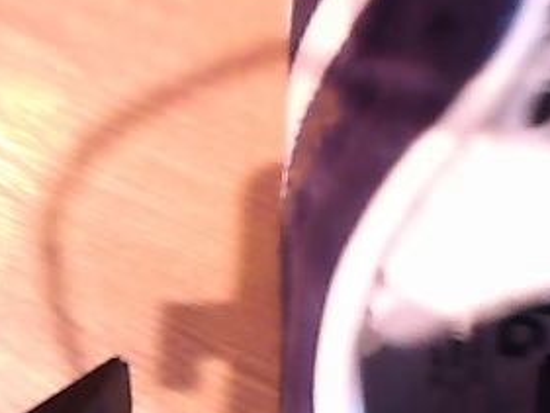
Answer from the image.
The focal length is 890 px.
What's the z-distance of point (92, 276) from the camera? Answer in centimeters.
Answer:
19
At what distance from the camera does point (218, 273) appear? Answer in centimeters.
Answer:
19
What's the length of the vector from point (251, 412) to point (92, 276)? Answer in centimeters.
Answer:
5
Report the depth value at point (251, 412). Answer in centimeters.
Answer:
20
How far is point (134, 77) away from point (218, 273)? Answer in centimeters.
Answer:
4
the depth at point (134, 77)? Answer in centimeters.
Answer:
19
Find the depth of point (85, 196). Answer in centimeters.
Answer:
19
